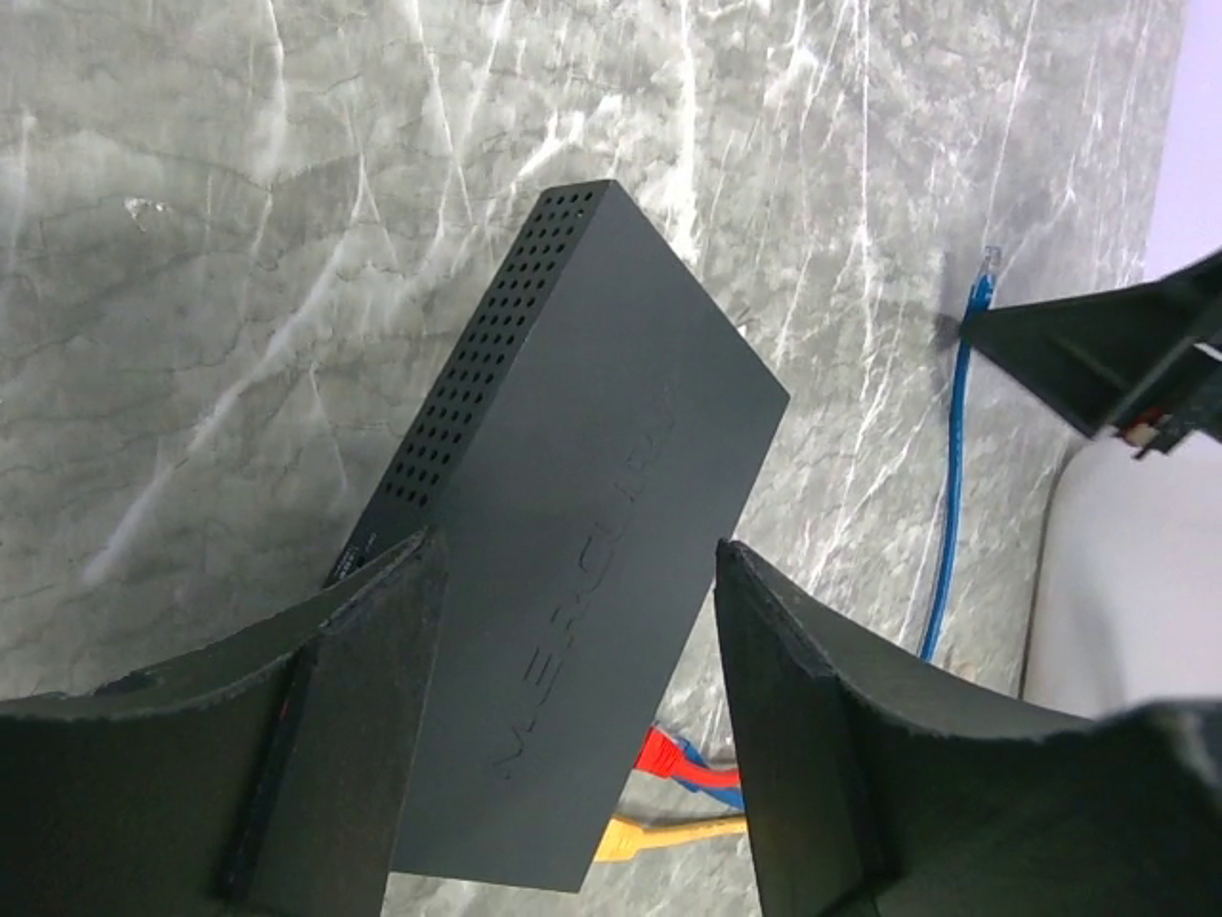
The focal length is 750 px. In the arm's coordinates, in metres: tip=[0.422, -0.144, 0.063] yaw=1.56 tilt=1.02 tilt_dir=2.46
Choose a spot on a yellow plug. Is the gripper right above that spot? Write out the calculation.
Yellow plug: at (625, 839)
Where the gripper would land: (507, 531)
Offset right in the image ≈ 0.066 m
Offset up in the image ≈ -0.120 m
Image right, in the arm's axes = (cos(yaw), sin(yaw)) = (cos(1.56), sin(1.56)) = (0.011, 1.000)
Image up, in the arm's axes = (-sin(yaw), cos(yaw)) = (-1.000, 0.011)
Move = offset right · image right + offset up · image up = 0.066 · (0.011, 1.000) + (-0.120) · (-1.000, 0.011) = (0.121, 0.065) m
New position = tip + move = (0.422, -0.144) + (0.121, 0.065) = (0.543, -0.079) m
Length of the move = √(0.121² + 0.065²) = 0.137 m
Lined up (within 0.02 m)? 0.137 ≥ 0.02, so no
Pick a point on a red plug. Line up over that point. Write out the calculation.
Red plug: at (659, 759)
Where the gripper would land: (507, 531)
Offset right in the image ≈ 0.076 m
Offset up in the image ≈ -0.093 m
Image right, in the arm's axes = (cos(yaw), sin(yaw)) = (cos(1.56), sin(1.56)) = (0.011, 1.000)
Image up, in the arm's axes = (-sin(yaw), cos(yaw)) = (-1.000, 0.011)
Move = offset right · image right + offset up · image up = 0.076 · (0.011, 1.000) + (-0.093) · (-1.000, 0.011) = (0.094, 0.075) m
New position = tip + move = (0.422, -0.144) + (0.094, 0.075) = (0.516, -0.069) m
Length of the move = √(0.094² + 0.075²) = 0.120 m
Lined up already (within 0.02 m)? 0.120 ≥ 0.02, so no
